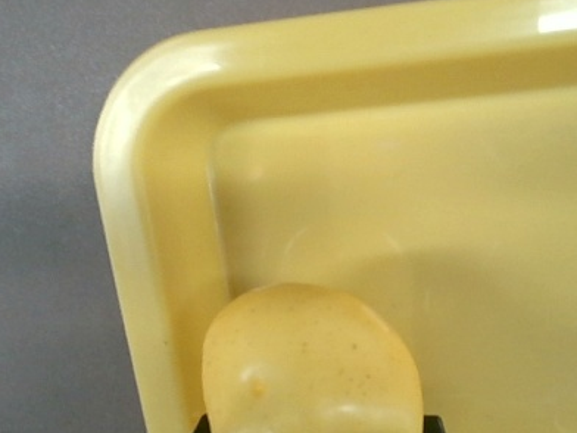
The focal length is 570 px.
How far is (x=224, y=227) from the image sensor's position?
0.21 m

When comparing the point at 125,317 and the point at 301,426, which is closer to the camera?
the point at 301,426

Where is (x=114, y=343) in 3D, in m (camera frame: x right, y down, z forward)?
(-0.066, 0.049, 0.223)

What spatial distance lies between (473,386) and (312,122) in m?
0.11

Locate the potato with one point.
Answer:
(312,432)

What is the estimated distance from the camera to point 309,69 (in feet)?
0.55

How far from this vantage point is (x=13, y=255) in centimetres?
22.6

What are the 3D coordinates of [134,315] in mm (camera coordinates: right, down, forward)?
(-50, 33, 194)

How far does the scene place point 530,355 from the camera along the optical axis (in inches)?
7.44

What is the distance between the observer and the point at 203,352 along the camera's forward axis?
0.14m

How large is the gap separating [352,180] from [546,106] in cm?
6.7

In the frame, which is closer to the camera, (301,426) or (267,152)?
(301,426)

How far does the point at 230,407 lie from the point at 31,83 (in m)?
0.15

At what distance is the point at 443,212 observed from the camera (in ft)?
0.62

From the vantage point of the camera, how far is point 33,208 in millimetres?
221

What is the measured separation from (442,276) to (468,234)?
0.02 metres

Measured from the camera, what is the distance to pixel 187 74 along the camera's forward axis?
17.5cm

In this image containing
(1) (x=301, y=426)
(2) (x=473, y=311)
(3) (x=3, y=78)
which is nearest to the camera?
(1) (x=301, y=426)
